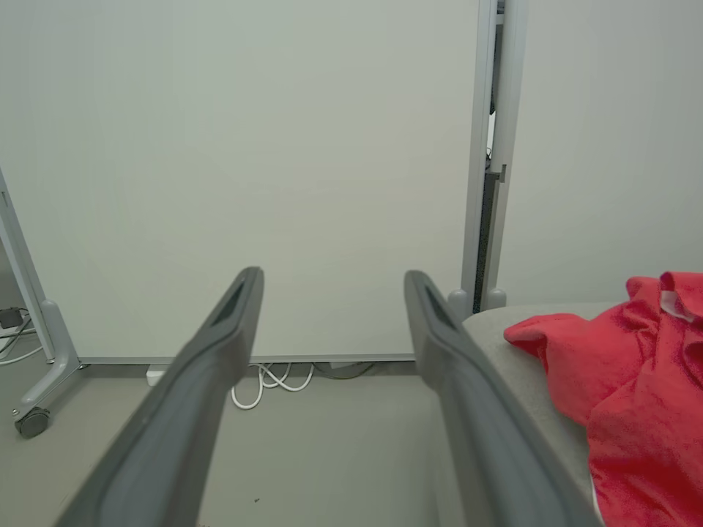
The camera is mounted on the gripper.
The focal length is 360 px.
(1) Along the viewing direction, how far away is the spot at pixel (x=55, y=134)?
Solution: 0.667 m
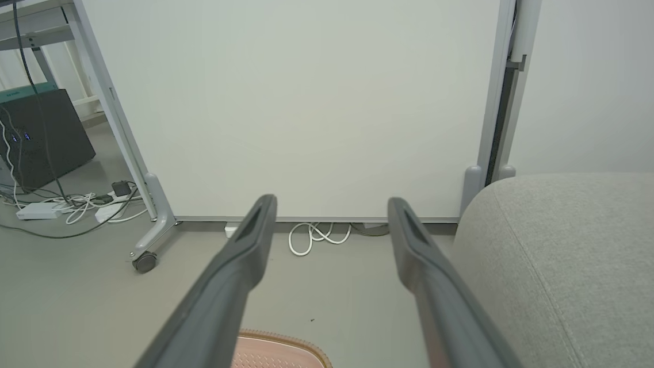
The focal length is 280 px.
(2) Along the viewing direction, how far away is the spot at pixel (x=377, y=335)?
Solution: 0.593 m
